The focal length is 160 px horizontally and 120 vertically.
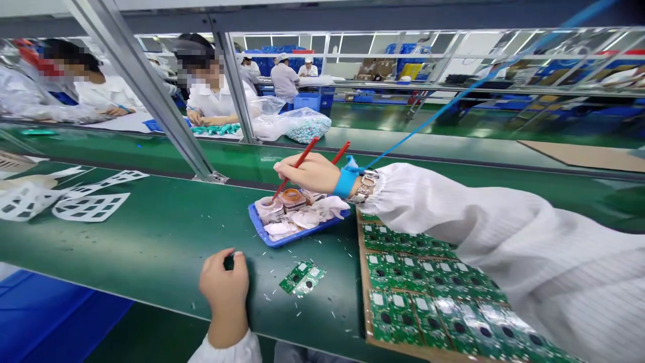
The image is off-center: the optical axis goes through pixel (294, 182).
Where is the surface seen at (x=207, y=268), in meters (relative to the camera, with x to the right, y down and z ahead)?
(-0.147, 0.193, 0.268)

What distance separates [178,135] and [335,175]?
15.69 inches

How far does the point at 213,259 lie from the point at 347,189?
279 mm

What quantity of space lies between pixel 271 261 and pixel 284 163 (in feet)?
0.890

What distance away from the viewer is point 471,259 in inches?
6.82

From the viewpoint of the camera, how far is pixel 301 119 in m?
0.734

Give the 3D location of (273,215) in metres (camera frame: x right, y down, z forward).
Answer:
(-0.045, 0.095, 0.340)

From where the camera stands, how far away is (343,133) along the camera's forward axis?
2930 millimetres

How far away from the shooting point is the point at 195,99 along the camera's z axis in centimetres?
106.2

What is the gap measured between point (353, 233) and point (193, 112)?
1.142m

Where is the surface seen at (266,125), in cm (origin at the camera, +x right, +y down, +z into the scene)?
(-13.6, -36.4, 77.8)

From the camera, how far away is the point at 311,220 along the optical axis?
0.318 meters

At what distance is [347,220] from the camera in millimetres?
411

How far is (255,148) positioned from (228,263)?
0.655m

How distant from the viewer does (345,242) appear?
0.361 m

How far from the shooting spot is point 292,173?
209mm

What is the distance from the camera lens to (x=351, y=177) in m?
0.198

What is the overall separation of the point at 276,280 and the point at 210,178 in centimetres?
41.5
